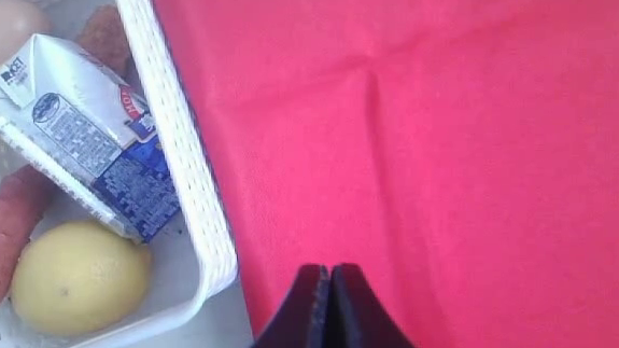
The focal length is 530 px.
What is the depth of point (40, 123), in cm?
24.6
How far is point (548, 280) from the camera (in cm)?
25.3
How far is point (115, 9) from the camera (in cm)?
30.9
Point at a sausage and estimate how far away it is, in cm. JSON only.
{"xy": [5, 231], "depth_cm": 26.6}
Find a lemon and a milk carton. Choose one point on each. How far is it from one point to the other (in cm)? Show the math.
Lemon: at (79, 277), depth ≈ 24.7 cm
Milk carton: at (86, 138), depth ≈ 24.7 cm
Difference in the image plane ≈ 6.4 cm
Depth difference = 24.7 - 24.7 = 0.0 cm
Distance = √(difference in the image plane² + depth difference²) = √(6.4² + 0.0²) = 6.4 cm
